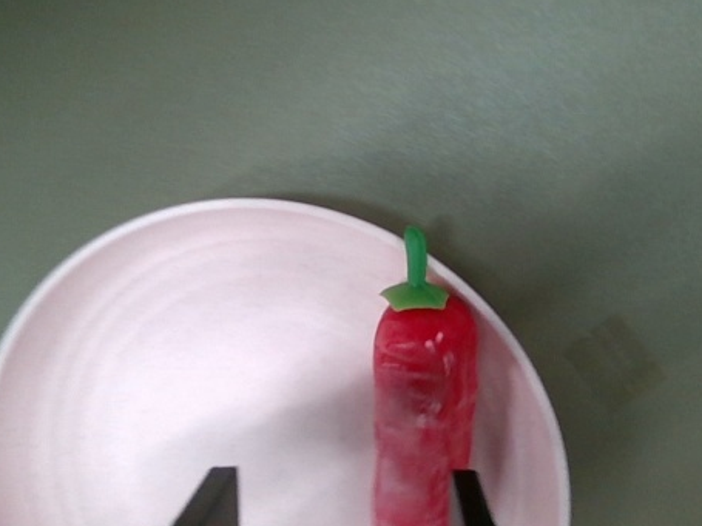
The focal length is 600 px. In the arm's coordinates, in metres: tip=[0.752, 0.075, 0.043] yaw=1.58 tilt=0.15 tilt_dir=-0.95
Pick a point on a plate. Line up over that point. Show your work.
Plate: at (199, 341)
Spot straight below the gripper: (367, 427)
Offset right in the picture ≈ -0.058 m
Offset up in the picture ≈ 0.031 m
Picture right, in the arm's axes = (cos(yaw), sin(yaw)) = (cos(1.58), sin(1.58)) = (-0.009, 1.000)
Picture up, in the arm's axes = (-sin(yaw), cos(yaw)) = (-1.000, -0.009)
Move = offset right × picture right + offset up × picture up = -0.058 × (-0.009, 1.000) + 0.031 × (-1.000, -0.009) = (-0.030, -0.058) m
New position = tip + move = (0.752, 0.075) + (-0.030, -0.058) = (0.722, 0.017) m
Distance to move = √((-0.030)² + (-0.058)²) = 0.065 m
Lined up to begin with (within 0.02 m)? 0.065 ≥ 0.02, so no
